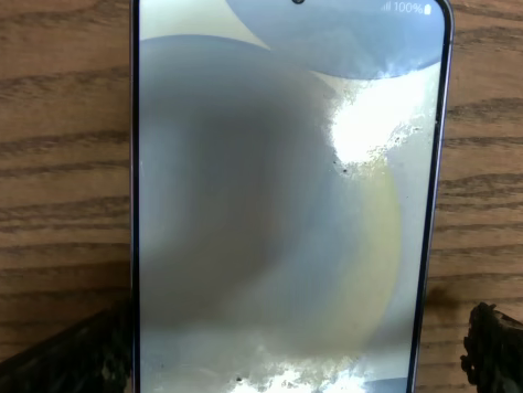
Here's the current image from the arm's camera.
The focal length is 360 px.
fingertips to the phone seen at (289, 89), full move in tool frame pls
left by 0.3 cm, up by 5.7 cm, forward by 2.3 cm
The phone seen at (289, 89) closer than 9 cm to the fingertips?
yep
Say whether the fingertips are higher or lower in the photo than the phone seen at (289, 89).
lower
